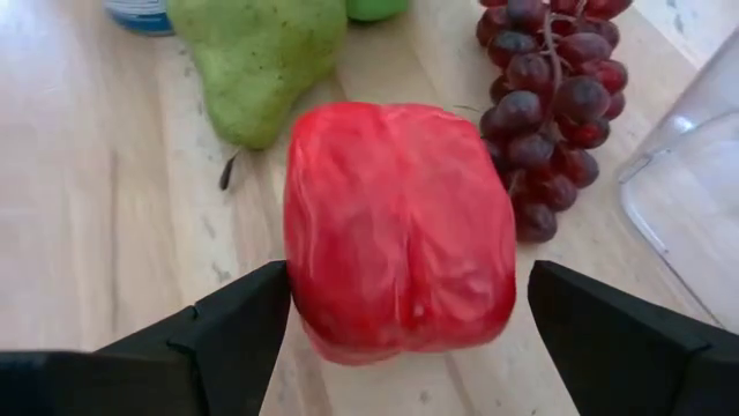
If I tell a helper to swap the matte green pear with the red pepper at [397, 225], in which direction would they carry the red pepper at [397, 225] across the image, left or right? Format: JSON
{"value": "left"}
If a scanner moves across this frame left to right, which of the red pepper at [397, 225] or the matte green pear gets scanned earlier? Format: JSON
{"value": "the matte green pear"}
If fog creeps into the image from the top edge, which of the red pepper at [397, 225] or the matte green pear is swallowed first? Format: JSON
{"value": "the matte green pear"}
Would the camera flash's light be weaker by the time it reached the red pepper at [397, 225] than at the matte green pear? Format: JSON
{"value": "no"}
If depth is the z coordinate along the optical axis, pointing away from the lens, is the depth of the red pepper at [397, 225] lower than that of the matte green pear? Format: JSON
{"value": "yes"}
